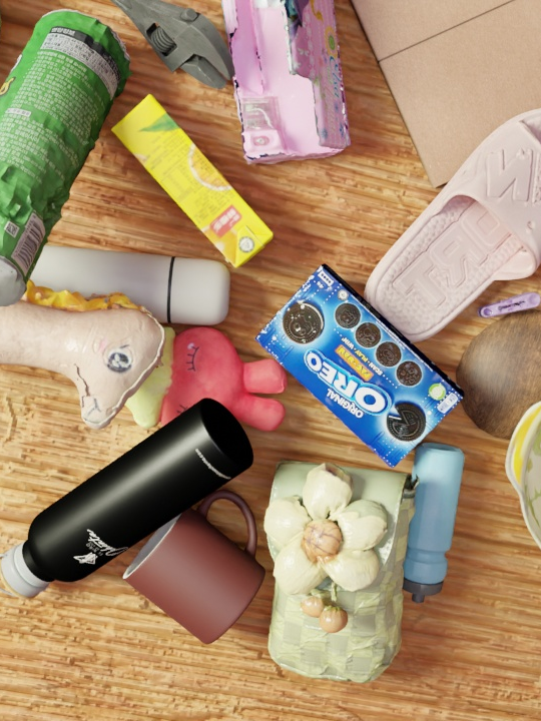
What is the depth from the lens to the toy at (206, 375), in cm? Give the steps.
Edge pixels: (126, 402), (283, 405)
Actual size parallel to the image plane ~ 12.2 cm
Size in pixels = sqrt((283 - 126)**2 + (405 - 402)**2) = 157 px
Focal length ~ 920 px
Distance = focal length * actual size / size in pixels = 920 * 12.2 / 157 = 71.5 cm
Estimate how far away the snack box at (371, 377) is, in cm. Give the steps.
Edge pixels: (289, 299), (429, 432)
Actual size parallel to the image plane ~ 15.0 cm
Size in pixels = sqrt((429 - 289)**2 + (432 - 299)**2) = 193 px
Distance = focal length * actual size / size in pixels = 920 * 15.0 / 193 = 71.5 cm
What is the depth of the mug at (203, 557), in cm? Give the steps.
Edge pixels: (249, 506), (164, 612)
Actual size parallel to the image plane ~ 10.7 cm
Size in pixels = sqrt((249 - 164)**2 + (612 - 506)**2) = 136 px
Distance = focal length * actual size / size in pixels = 920 * 10.7 / 136 = 72.4 cm
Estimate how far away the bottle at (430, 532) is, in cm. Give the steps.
Edge pixels: (440, 443), (418, 602)
Actual size parallel to the image plane ~ 13.1 cm
Size in pixels = sqrt((440 - 418)**2 + (602 - 443)**2) = 161 px
Distance = focal length * actual size / size in pixels = 920 * 13.1 / 161 = 74.9 cm
